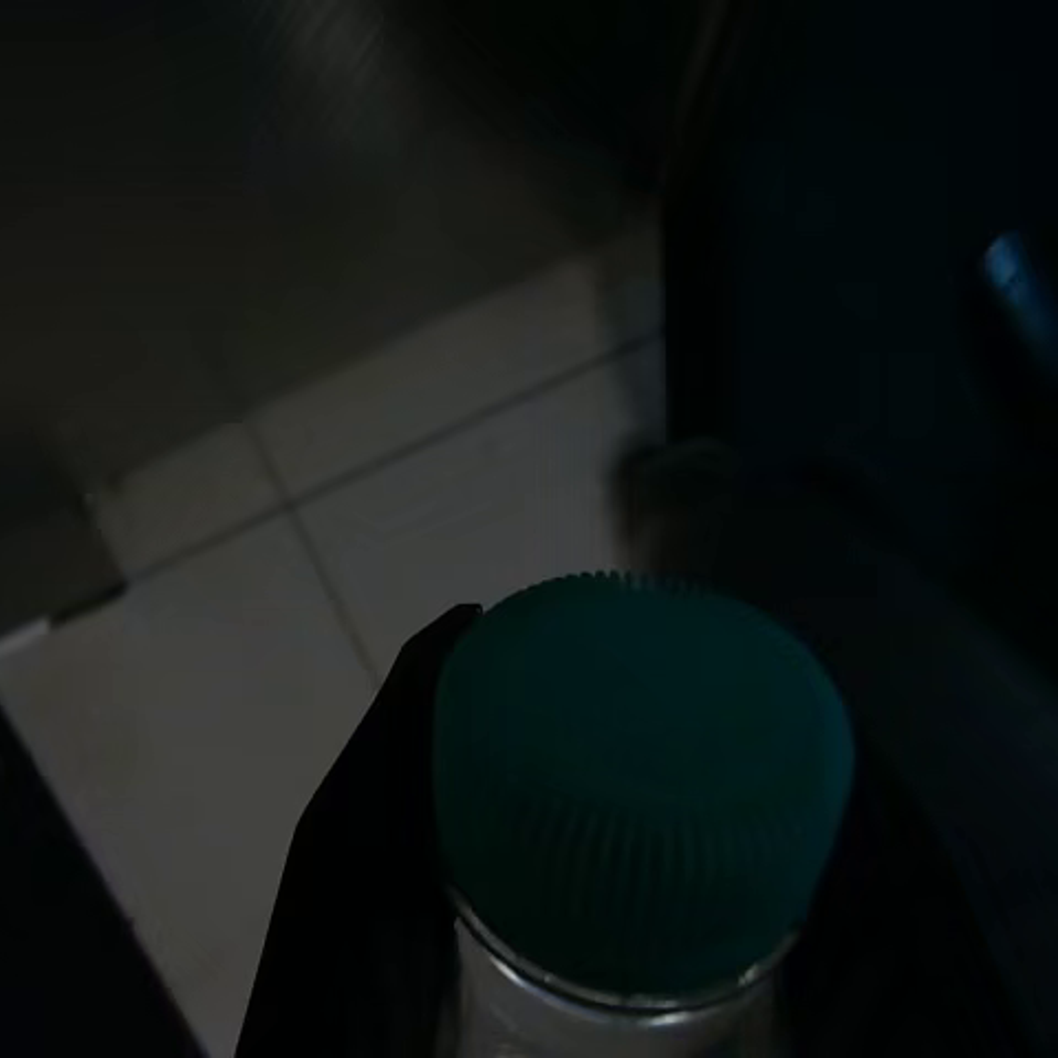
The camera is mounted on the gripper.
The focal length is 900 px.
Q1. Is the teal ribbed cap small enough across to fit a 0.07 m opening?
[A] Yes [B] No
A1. A

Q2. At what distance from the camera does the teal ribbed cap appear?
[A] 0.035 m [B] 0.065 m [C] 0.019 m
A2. B

